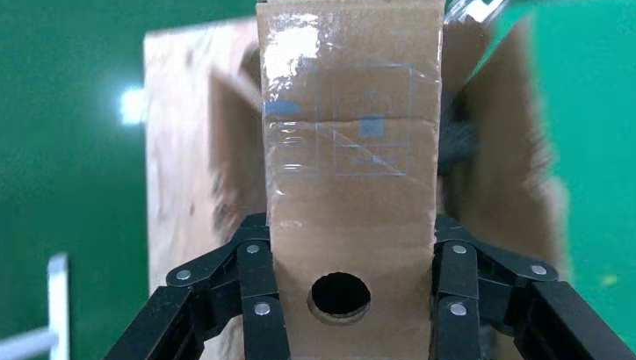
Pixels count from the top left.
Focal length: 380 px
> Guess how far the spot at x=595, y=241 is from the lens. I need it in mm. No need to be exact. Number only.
510
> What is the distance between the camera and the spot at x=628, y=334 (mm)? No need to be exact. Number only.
506
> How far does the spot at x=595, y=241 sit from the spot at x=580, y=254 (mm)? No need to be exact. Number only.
26
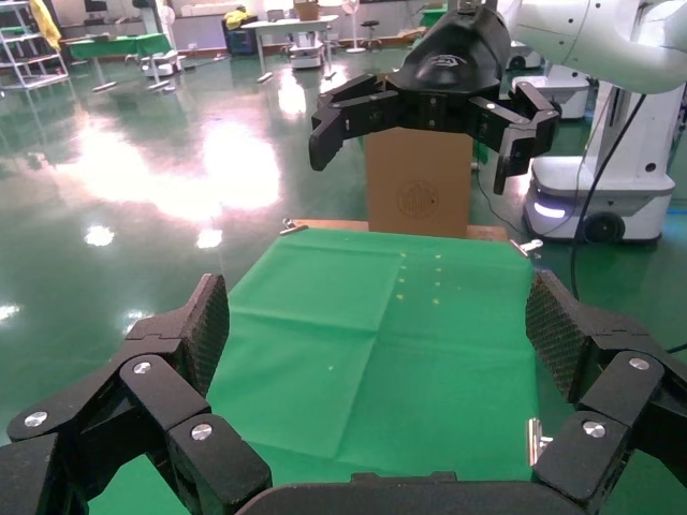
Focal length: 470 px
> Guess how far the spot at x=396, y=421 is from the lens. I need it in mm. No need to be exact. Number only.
689
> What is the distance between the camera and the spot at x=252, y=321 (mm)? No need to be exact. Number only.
883
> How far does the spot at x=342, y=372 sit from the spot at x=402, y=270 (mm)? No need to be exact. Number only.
328
